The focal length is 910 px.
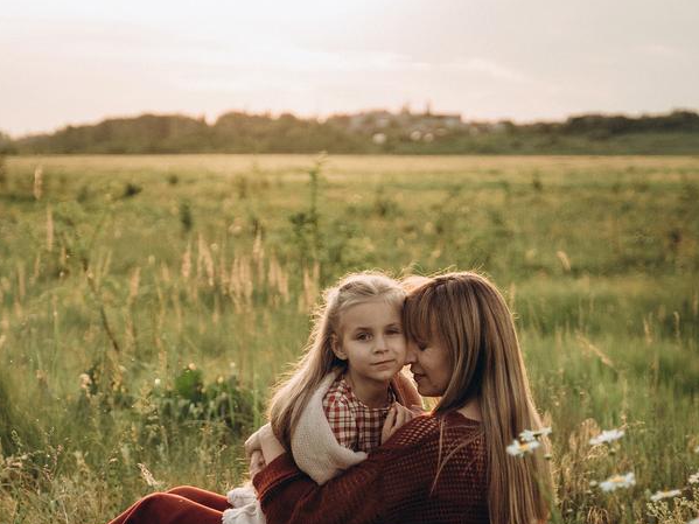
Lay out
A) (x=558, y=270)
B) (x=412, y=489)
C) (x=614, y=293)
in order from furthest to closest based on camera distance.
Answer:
(x=558, y=270) → (x=614, y=293) → (x=412, y=489)

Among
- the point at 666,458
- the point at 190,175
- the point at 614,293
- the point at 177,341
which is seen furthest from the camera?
the point at 190,175

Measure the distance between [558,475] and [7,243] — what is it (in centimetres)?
1204

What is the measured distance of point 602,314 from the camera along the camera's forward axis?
898 cm

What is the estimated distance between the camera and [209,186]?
3555 cm

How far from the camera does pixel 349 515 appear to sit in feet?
9.46

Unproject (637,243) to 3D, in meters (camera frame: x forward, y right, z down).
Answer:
(16.44, 5.10, -0.32)

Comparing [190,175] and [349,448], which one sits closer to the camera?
[349,448]

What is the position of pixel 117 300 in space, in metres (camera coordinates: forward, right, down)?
(7.76, -1.99, 0.33)

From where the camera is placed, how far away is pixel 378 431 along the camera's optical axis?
309cm

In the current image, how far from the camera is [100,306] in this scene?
5.53 m

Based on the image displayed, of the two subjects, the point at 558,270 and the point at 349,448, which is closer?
the point at 349,448

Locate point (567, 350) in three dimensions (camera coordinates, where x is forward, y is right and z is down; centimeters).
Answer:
(683, 162, 66)

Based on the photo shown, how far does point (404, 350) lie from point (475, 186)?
127 ft

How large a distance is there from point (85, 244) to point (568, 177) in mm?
42668

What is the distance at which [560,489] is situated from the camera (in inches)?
160

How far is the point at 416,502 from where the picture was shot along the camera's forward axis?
9.57 ft

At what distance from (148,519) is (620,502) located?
6.75 feet

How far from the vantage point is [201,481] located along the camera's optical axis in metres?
4.18

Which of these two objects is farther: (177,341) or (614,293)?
(614,293)

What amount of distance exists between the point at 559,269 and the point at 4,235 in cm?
922

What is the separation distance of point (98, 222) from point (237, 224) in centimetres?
1053

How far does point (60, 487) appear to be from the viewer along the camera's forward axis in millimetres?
3845
